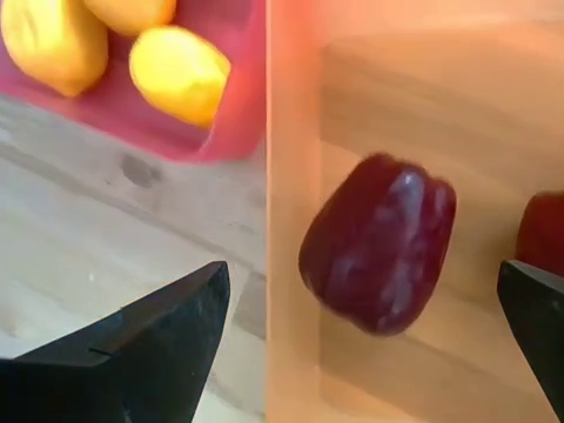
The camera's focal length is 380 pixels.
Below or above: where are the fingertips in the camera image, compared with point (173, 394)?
above
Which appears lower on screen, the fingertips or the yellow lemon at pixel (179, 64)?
the fingertips
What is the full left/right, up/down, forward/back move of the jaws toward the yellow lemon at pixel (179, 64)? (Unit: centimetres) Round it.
10 centimeters left / 6 centimeters up / 12 centimeters forward
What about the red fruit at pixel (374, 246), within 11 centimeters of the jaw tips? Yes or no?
yes
